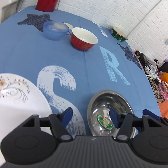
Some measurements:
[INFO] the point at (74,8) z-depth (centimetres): 55
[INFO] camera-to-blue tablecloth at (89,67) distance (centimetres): 32
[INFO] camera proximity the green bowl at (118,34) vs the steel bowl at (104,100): steel bowl
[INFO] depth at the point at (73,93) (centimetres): 24
